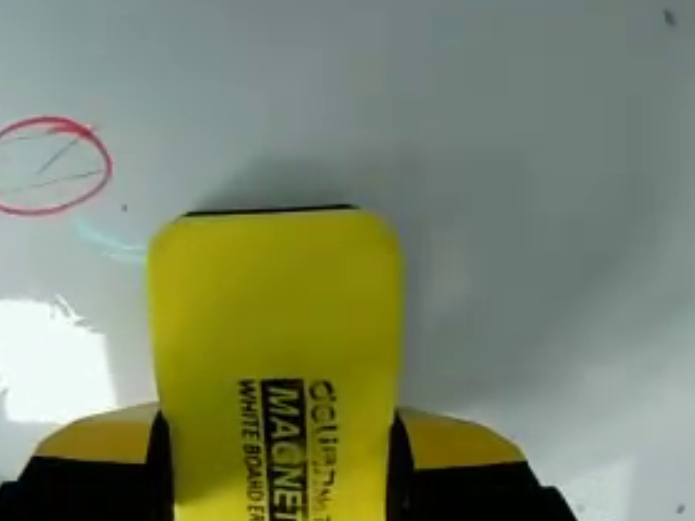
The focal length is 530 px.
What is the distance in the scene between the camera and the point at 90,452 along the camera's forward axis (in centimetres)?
7.9

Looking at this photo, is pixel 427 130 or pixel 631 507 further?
pixel 631 507

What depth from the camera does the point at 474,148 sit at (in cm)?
12.7

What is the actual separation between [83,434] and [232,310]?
0.120 feet

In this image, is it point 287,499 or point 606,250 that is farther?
point 606,250

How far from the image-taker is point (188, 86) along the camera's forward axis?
0.116 meters

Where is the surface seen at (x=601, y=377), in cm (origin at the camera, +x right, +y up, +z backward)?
(7.6, -3.6, -14.1)

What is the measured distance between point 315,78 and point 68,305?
0.084 m

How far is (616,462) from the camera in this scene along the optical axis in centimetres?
14.7

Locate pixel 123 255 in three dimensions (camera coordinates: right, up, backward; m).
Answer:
(-0.054, 0.000, -0.119)

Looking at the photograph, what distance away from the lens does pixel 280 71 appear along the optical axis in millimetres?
118

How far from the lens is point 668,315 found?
0.142 m

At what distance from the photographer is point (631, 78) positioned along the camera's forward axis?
0.427 ft

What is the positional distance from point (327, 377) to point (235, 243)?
0.030 metres

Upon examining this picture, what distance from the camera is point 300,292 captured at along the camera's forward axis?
93 millimetres

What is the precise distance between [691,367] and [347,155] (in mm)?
134

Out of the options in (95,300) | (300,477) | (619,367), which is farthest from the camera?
(619,367)
